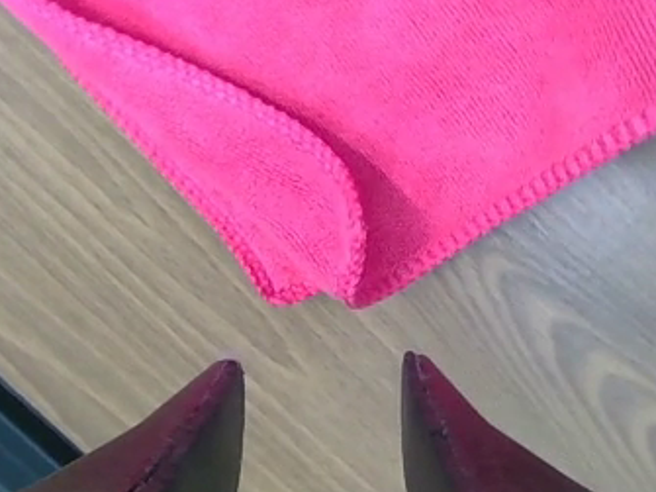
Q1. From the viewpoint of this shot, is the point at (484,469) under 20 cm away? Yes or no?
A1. yes

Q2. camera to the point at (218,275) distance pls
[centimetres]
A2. Maybe 24.2 cm.

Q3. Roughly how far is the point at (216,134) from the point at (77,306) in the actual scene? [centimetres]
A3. My estimate is 10.0 cm.

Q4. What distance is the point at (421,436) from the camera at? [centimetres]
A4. Close to 10.8 cm.

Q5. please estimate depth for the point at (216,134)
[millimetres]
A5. Looks like 207 mm.

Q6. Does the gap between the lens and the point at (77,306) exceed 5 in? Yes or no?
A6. yes

